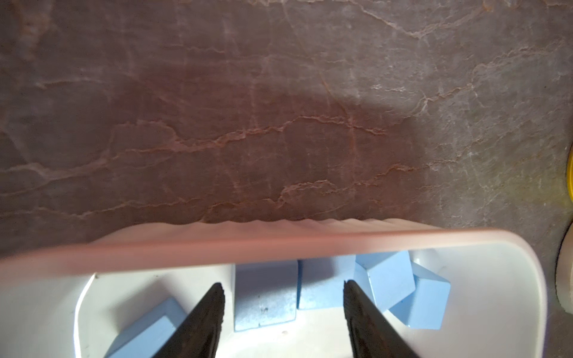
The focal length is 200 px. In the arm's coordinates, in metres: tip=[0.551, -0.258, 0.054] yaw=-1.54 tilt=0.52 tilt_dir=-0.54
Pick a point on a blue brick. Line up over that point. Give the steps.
Blue brick: pixel (265, 282)
Where the gripper would land: (283, 289)
Gap right in the picture ≈ -0.009 m
Gap up in the picture ≈ 0.005 m
Picture right, in the arm's axes = (cos(yaw), sin(yaw)) = (cos(-1.54), sin(-1.54)) = (0.031, -1.000)
Picture up, in the arm's axes = (-sin(yaw), cos(yaw)) = (1.000, 0.031)
Move = gap right · picture right + gap up · picture up = -0.009 · (0.031, -1.000) + 0.005 · (1.000, 0.031) = (0.005, 0.009) m
Target = tip + move = (0.551, -0.258) + (0.005, 0.009) = (0.556, -0.249) m
Distance to move = √(0.005² + 0.009²) = 0.010 m
Lined up before the move (within 0.02 m)? 0.010 < 0.02, so yes
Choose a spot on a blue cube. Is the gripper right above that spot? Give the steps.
Blue cube: pixel (420, 310)
Where the gripper would land: (283, 289)
Gap right in the picture ≈ 0.089 m
Gap up in the picture ≈ -0.028 m
Picture right, in the arm's axes = (cos(yaw), sin(yaw)) = (cos(-1.54), sin(-1.54)) = (0.031, -1.000)
Picture up, in the arm's axes = (-sin(yaw), cos(yaw)) = (1.000, 0.031)
Move = gap right · picture right + gap up · picture up = 0.089 · (0.031, -1.000) + (-0.028) · (1.000, 0.031) = (-0.025, -0.090) m
Target = tip + move = (0.551, -0.258) + (-0.025, -0.090) = (0.526, -0.348) m
Distance to move = √((-0.025)² + (-0.090)²) = 0.093 m
Lined up (within 0.02 m)? 0.093 ≥ 0.02, so no
